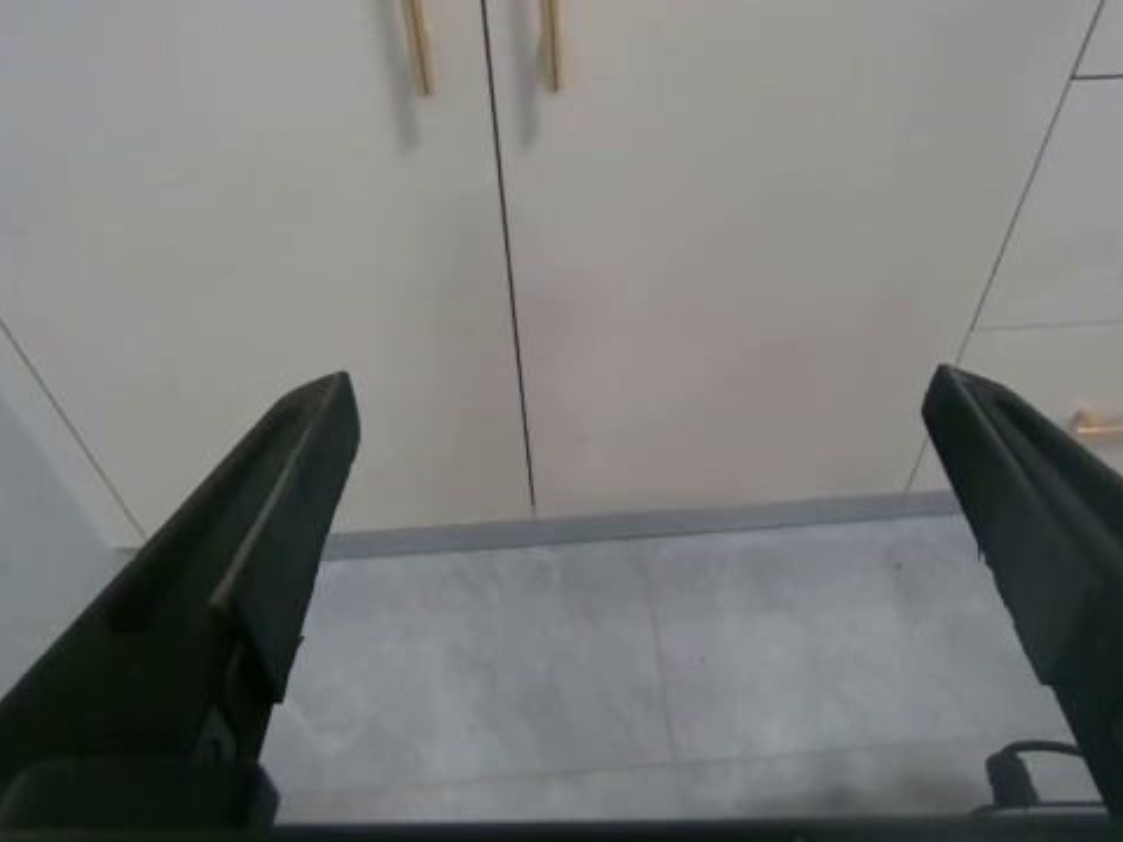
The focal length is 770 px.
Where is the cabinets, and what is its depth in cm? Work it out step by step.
Pixel: (733, 235)
Endpoints: (513, 257), (993, 257)
Span in pixels = 993 − 513 = 480 px
Actual span ≈ 40.9 cm
Distance = focal length × actual span / span in pixels = 770 × 40.9 / 480 = 65.6 cm
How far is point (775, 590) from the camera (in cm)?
90.5
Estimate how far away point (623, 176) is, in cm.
57.1
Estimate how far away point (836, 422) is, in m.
0.777
